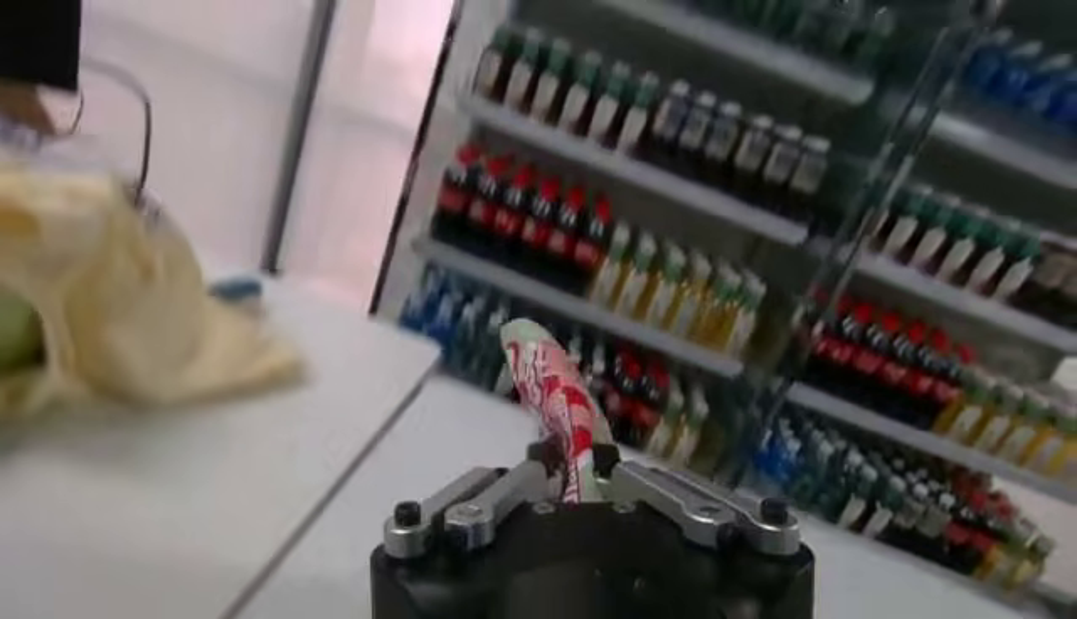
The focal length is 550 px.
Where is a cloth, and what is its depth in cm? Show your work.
Position in the image: (152, 345)
Opposite edges: (150, 209), (150, 404)
Span in pixels = 404 - 209 = 195 px
Real span ≈ 14.7 cm
Distance = focal length * real span / span in pixels = 550 * 14.7 / 195 = 41.5 cm
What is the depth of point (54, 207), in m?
0.342
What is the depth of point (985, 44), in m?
1.101
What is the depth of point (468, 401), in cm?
59.7
